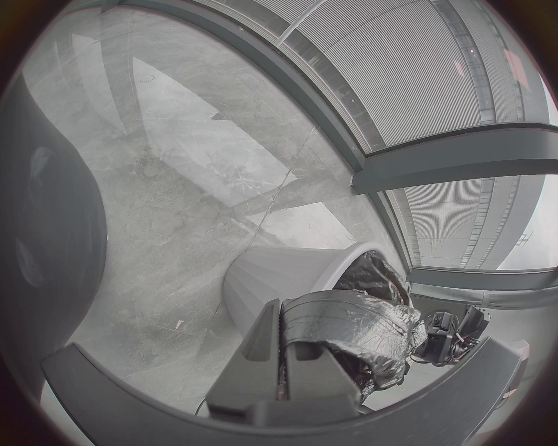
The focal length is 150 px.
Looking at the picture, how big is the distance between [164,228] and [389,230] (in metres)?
1.057

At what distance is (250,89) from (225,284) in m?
0.487

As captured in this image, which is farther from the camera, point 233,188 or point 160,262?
point 233,188

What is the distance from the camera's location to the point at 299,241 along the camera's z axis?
40.4cm

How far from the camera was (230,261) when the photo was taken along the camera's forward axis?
0.297 m

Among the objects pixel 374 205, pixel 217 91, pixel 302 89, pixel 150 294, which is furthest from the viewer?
pixel 374 205

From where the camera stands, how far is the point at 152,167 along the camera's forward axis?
21.4cm

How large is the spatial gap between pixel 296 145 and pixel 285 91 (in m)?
0.209

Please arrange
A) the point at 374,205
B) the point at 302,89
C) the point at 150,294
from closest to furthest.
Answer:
the point at 150,294
the point at 302,89
the point at 374,205

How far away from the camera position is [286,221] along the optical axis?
1.253 feet

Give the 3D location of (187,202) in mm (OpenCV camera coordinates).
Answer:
(-171, -39, 252)

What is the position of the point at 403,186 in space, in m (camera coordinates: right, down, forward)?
(0.441, -0.134, 0.434)

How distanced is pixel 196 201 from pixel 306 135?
1.255ft

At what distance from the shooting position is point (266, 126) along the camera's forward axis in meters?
0.353

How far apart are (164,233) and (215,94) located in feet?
1.091

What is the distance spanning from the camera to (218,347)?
0.267m

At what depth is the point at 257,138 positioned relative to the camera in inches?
13.31

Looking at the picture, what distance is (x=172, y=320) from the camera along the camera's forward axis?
222 mm

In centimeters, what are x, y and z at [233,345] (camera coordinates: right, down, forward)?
(-10.8, 28.4, 28.7)

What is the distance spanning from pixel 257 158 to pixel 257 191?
81 millimetres

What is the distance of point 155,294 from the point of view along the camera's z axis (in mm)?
211

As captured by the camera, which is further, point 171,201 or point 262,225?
point 262,225

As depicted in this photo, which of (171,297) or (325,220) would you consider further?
(325,220)
